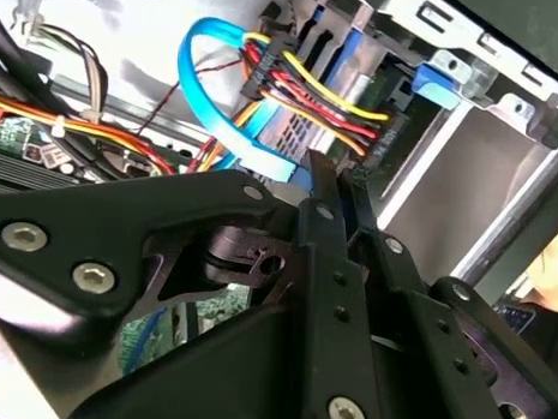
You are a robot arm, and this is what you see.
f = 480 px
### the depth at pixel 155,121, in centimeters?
Somewhere near 31.7 centimeters.

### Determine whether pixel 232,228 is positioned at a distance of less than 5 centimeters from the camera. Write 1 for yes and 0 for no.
0

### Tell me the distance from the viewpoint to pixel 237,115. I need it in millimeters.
I'd say 251 millimeters.

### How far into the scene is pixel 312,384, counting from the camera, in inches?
The camera is 2.6 inches from pixel 312,384.

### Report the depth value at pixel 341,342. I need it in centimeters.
7.6 centimeters, roughly.

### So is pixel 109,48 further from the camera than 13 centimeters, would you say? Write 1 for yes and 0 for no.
1

